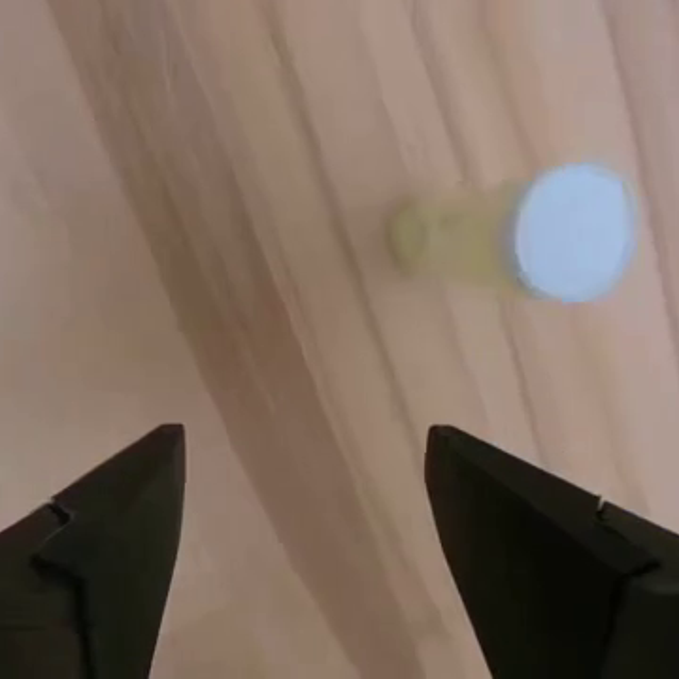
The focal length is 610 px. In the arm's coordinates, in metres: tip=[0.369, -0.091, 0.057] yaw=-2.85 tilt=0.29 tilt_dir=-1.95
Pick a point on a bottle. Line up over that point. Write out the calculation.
Bottle: at (544, 234)
Going straight down, the gripper lands at: (253, 380)
Error right in the picture ≈ 0.046 m
Error up in the picture ≈ 0.038 m
Picture right, in the arm's axes = (cos(yaw), sin(yaw)) = (cos(-2.85), sin(-2.85)) = (-0.958, -0.287)
Picture up, in the arm's axes = (-sin(yaw), cos(yaw)) = (0.287, -0.958)
Move = error right × picture right + error up × picture up = 0.046 × (-0.958, -0.287) + 0.038 × (0.287, -0.958) = (-0.033, -0.050) m
New position = tip + move = (0.369, -0.091) + (-0.033, -0.050) = (0.336, -0.141) m
Distance to move = √((-0.033)² + (-0.050)²) = 0.060 m
Lined up before moving (within 0.02 m)? 0.060 ≥ 0.02, so no
